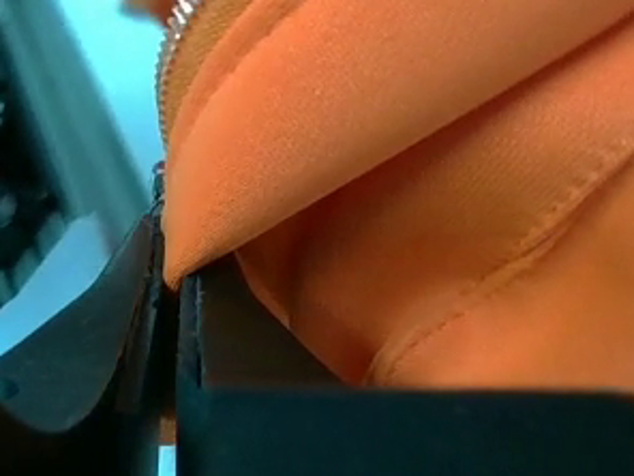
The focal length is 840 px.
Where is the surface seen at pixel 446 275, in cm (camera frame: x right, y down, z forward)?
(2.5, 0.7, 17.1)

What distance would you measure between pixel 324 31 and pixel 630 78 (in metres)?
0.075

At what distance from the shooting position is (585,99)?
16.3cm

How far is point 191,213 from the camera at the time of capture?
11.4cm

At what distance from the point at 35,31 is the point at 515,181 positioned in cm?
43.6

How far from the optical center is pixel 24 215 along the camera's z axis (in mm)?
479

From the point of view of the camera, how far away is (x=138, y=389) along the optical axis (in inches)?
2.96

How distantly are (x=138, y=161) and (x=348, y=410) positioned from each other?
1.315ft

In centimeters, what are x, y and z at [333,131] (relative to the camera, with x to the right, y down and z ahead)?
(0.2, -1.5, 11.7)

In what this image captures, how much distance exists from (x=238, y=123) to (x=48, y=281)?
0.368m

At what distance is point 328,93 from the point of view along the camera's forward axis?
11.6cm

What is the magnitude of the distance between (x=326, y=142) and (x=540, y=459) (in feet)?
0.282

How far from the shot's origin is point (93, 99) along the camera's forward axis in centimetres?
45.9

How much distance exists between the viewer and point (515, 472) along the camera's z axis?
0.034m

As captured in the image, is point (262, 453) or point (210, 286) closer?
point (262, 453)

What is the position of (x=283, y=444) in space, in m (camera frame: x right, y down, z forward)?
(-0.001, 0.008, 0.034)

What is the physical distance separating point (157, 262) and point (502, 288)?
8.2cm

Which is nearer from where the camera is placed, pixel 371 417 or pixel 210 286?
pixel 371 417

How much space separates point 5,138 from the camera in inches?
20.17

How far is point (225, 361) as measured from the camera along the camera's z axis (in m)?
0.084
